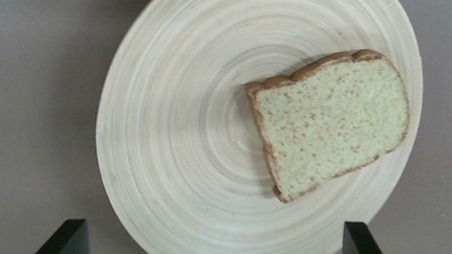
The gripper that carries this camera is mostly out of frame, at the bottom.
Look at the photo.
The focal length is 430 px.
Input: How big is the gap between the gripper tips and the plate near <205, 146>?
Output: roughly 22.0 cm
